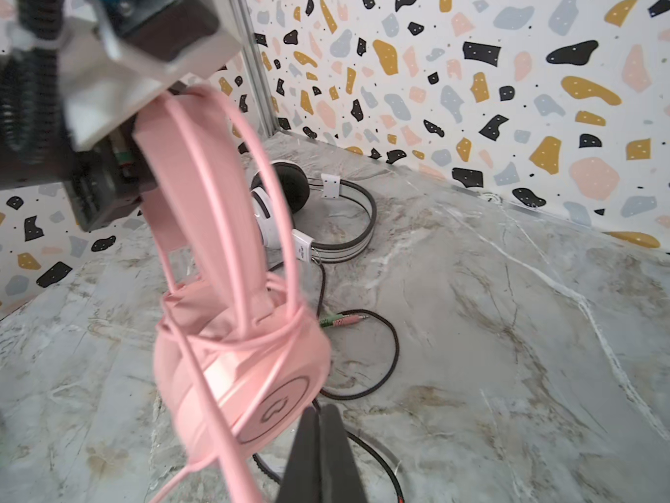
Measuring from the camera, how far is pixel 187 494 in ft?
1.110

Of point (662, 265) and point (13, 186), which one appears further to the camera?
point (662, 265)

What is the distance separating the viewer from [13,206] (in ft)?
1.821

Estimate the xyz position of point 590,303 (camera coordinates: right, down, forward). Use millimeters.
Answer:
(302, 57, 411)

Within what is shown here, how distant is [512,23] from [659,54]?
15.4cm

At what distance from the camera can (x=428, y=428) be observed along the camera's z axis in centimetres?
34.8

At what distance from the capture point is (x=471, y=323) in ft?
1.364

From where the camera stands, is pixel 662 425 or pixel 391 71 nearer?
pixel 662 425

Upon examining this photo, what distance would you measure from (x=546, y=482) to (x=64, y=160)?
16.61 inches

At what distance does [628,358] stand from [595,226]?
0.211 metres

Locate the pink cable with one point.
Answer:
(241, 478)

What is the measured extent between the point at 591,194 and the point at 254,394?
53.2 cm

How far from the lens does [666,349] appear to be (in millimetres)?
367

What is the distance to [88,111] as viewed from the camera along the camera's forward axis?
135mm

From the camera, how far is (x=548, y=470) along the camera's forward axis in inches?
12.34

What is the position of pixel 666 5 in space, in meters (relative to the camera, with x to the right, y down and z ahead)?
(0.330, -0.230, 0.334)

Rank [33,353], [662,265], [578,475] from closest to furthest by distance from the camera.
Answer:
1. [578,475]
2. [662,265]
3. [33,353]

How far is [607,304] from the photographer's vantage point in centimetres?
40.8

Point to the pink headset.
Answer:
[243, 360]
